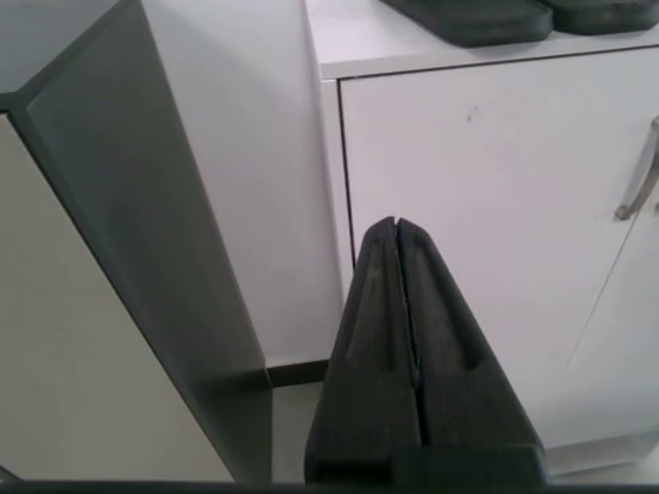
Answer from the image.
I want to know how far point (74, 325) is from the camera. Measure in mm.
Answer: 316 mm.
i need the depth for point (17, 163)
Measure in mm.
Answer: 234 mm.
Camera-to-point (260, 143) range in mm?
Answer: 464 mm.
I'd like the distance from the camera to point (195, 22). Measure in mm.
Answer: 385 mm.
